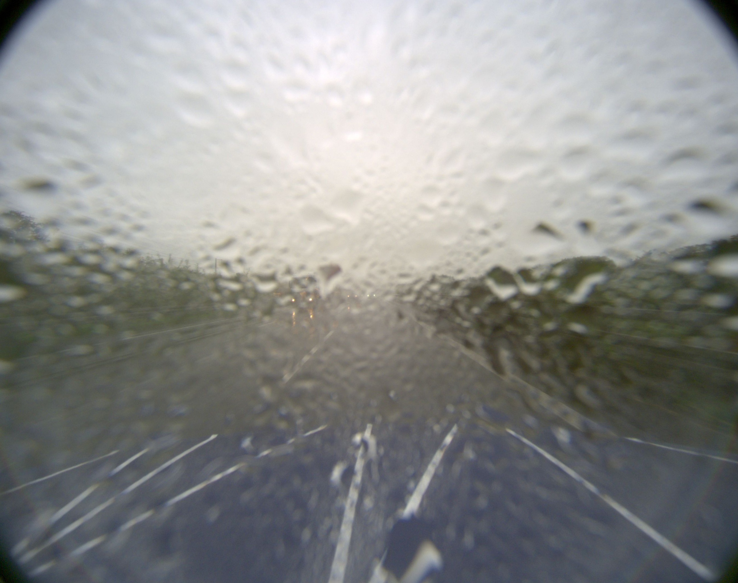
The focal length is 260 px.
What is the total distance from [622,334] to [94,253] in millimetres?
30969

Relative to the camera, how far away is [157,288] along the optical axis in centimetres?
2155

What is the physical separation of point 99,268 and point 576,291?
27.6 meters

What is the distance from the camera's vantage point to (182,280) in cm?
2441

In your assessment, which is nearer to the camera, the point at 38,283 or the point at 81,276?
the point at 38,283

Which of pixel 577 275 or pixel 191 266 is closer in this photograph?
pixel 191 266

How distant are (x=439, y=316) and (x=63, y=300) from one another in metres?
21.3

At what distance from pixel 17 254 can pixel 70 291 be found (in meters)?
3.12

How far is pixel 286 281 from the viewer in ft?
209

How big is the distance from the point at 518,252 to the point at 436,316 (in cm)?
914

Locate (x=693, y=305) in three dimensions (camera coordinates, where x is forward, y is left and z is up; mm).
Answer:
(5995, -7463, -256)

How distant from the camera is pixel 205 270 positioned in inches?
1280

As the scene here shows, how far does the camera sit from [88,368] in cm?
613

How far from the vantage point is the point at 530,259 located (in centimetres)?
704

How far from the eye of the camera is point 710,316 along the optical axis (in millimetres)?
5640

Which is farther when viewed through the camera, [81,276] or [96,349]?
[81,276]

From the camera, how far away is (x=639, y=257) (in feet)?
105

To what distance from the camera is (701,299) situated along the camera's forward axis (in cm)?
594

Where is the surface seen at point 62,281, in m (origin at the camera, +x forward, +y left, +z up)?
(15.18, 18.02, 0.72)

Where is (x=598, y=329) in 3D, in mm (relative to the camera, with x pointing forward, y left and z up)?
(5347, -4710, -716)

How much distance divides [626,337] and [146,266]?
30.1 meters

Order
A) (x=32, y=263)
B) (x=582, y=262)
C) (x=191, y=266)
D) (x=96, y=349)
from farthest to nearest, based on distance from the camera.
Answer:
(x=582, y=262) → (x=191, y=266) → (x=32, y=263) → (x=96, y=349)

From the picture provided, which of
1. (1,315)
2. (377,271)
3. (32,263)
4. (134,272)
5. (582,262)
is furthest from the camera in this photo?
(582,262)
